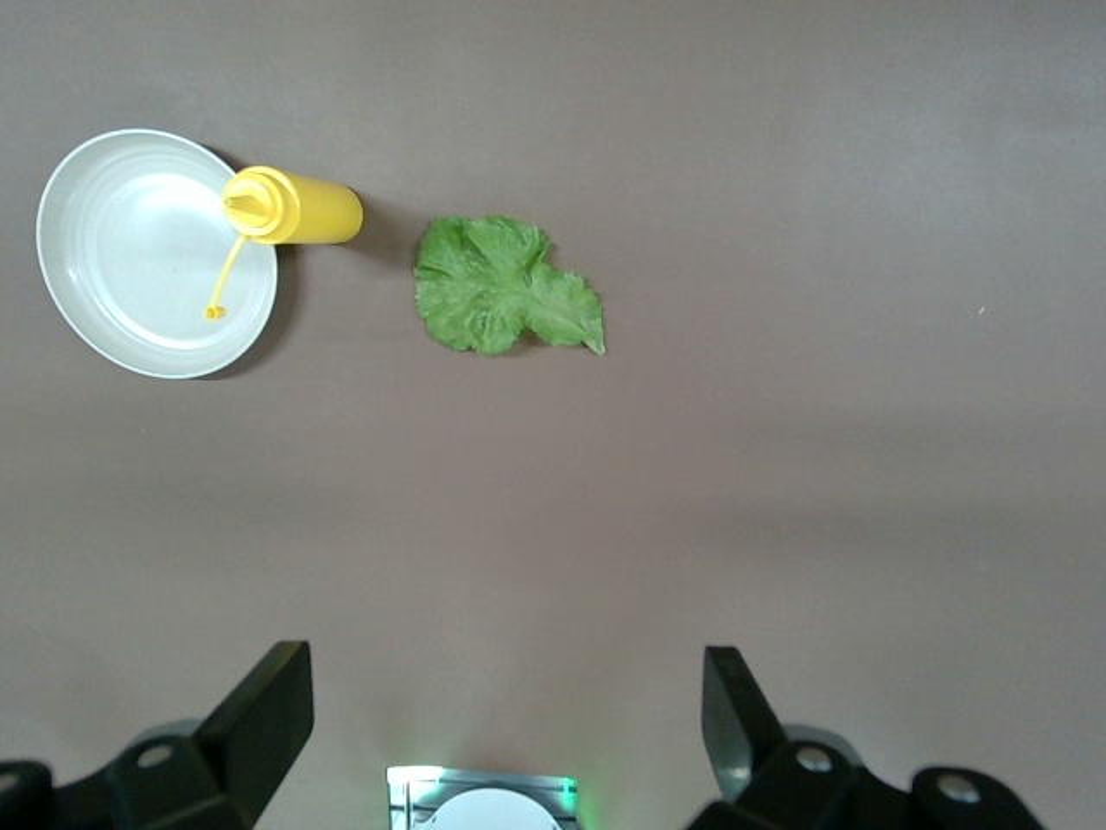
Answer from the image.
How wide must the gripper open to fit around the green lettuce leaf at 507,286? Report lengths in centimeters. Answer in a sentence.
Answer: A gripper closing on the green lettuce leaf at 507,286 needs an opening of about 10.2 centimeters.
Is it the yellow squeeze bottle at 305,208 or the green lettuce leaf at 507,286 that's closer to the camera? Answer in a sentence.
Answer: Of the yellow squeeze bottle at 305,208 and the green lettuce leaf at 507,286, the camera is closer to the yellow squeeze bottle.
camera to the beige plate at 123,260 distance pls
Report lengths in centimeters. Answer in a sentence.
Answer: The z-distance from the camera to the beige plate at 123,260 is 56.2 centimeters.
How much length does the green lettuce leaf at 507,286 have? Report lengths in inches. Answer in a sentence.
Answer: Physically, the green lettuce leaf at 507,286 is about 5.7 inches in length.
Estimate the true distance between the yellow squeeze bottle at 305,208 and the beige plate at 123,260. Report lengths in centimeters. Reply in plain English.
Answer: Straight-line distance, the yellow squeeze bottle at 305,208 to the beige plate at 123,260: 24.3 centimeters.
